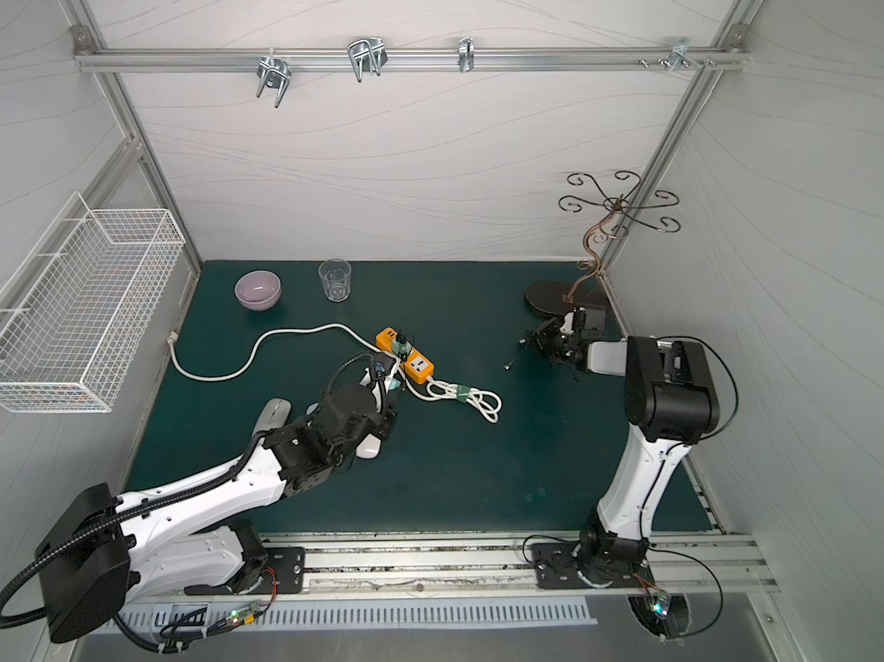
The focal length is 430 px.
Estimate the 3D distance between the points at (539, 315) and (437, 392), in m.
0.37
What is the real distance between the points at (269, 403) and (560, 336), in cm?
65.3
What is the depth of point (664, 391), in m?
0.56
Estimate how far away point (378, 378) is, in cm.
63.7
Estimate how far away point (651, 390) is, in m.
0.56
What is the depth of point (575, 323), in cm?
90.2
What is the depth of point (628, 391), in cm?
59.7
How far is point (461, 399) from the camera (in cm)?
95.2
